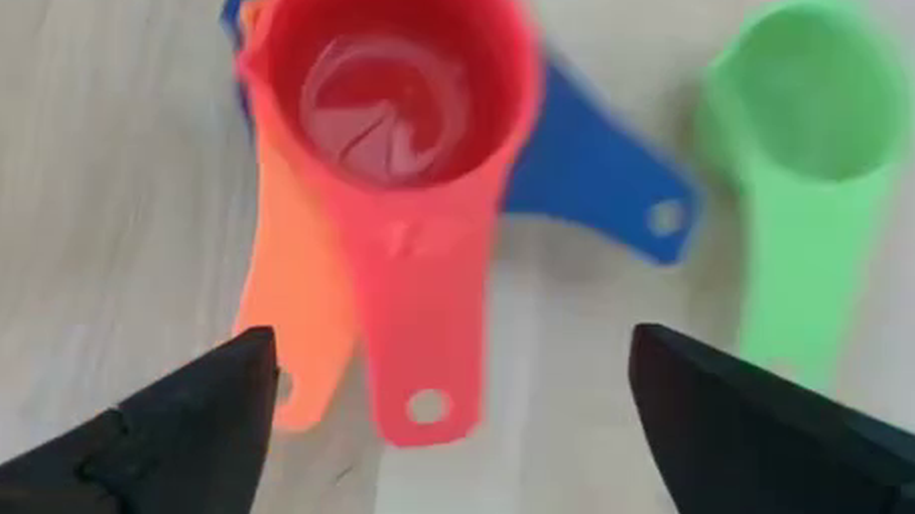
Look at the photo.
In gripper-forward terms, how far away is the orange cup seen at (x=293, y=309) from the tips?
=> 2.4in
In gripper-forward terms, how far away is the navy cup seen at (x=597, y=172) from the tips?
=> 3.5in
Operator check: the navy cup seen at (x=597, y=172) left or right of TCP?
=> right
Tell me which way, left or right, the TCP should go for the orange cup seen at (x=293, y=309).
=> left
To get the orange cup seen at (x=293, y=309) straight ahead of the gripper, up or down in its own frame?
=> down
